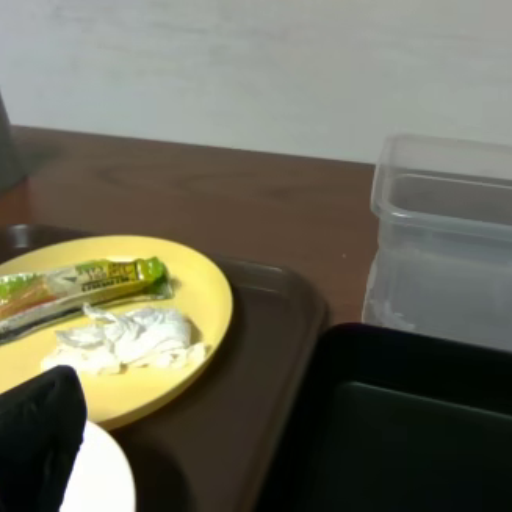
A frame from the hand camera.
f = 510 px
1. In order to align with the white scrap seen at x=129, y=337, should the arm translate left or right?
Left.
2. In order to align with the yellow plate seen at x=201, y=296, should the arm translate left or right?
Left.
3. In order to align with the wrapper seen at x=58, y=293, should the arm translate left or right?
Left.
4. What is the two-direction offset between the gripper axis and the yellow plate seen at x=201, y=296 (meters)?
Left by 0.094 meters, down by 0.129 meters.
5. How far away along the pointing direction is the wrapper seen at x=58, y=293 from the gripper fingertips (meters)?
0.219 meters.
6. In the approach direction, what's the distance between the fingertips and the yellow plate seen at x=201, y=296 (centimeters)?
24.5 centimeters.
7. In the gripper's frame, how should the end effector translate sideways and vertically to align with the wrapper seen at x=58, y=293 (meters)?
Left by 0.183 meters, down by 0.111 meters.
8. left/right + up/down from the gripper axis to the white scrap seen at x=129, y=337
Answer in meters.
Left by 0.125 meters, down by 0.122 meters.
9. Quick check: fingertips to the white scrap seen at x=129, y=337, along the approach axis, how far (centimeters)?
18.7 centimeters.
